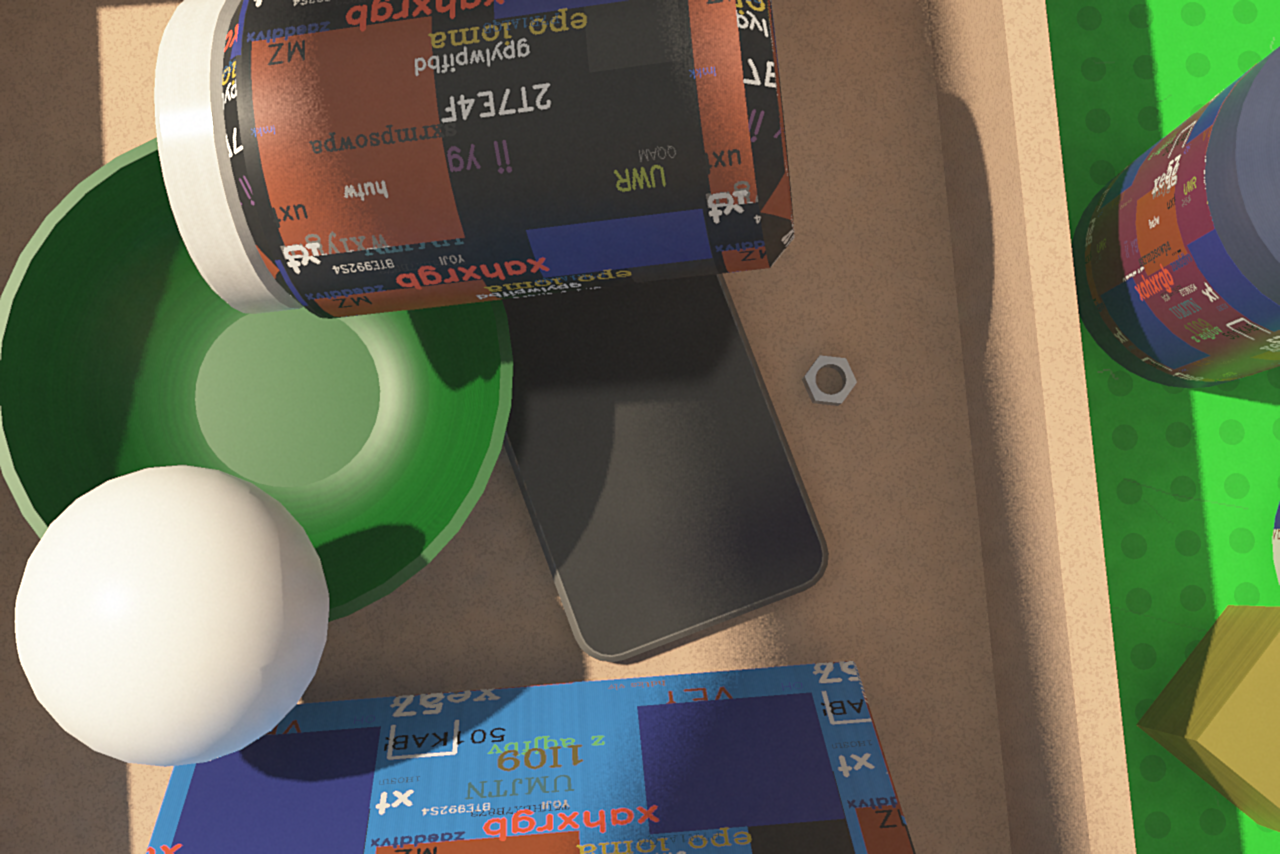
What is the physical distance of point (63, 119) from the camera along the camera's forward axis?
43.1 centimetres

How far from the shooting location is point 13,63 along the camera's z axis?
1.420 feet

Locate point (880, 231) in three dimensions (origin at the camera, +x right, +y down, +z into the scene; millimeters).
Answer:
(69, -56, 434)

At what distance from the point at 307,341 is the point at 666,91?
0.548ft

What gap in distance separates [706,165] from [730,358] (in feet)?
0.41

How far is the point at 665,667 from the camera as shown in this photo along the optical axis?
1.377 ft

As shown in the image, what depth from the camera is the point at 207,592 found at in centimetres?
30.9

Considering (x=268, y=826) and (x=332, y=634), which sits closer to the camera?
(x=268, y=826)

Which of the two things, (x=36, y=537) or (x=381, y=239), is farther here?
(x=36, y=537)

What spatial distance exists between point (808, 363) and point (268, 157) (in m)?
0.18

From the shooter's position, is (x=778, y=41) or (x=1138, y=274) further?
(x=778, y=41)

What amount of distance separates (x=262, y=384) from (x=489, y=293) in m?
0.12

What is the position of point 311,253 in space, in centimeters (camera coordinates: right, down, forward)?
(-6.9, -3.6, 31.6)

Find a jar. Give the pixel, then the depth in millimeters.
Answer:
(469,147), 301 millimeters

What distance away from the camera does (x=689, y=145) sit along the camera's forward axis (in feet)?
0.98

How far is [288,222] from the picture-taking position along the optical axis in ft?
1.02

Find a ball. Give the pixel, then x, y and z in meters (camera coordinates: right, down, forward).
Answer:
(172, 616), at (-0.095, 0.038, 0.305)

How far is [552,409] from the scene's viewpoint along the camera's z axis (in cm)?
41.8

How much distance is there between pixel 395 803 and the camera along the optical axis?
14.08 inches
